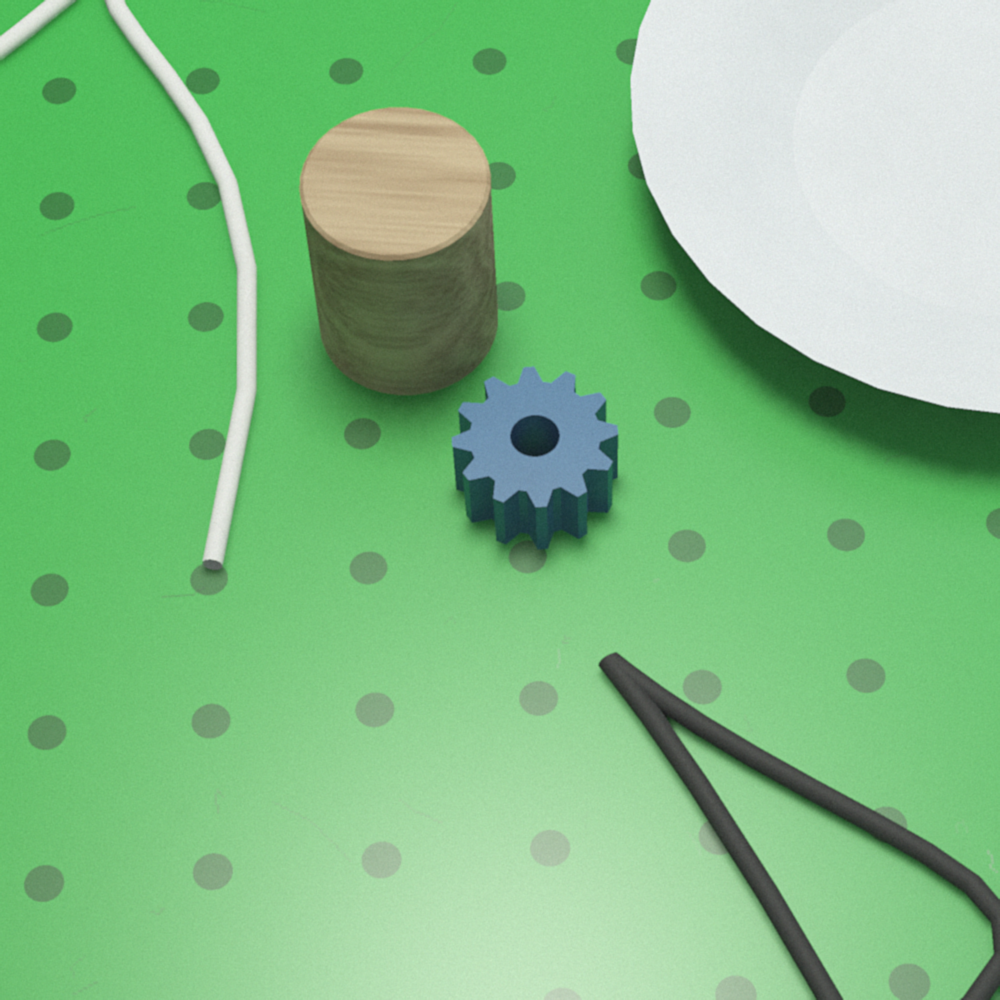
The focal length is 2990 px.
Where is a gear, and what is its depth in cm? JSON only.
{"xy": [535, 457], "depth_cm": 61.9}
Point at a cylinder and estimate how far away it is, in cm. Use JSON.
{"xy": [401, 249], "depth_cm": 60.6}
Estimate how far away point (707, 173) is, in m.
0.658
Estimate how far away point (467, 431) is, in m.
0.623
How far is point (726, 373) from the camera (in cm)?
64.9
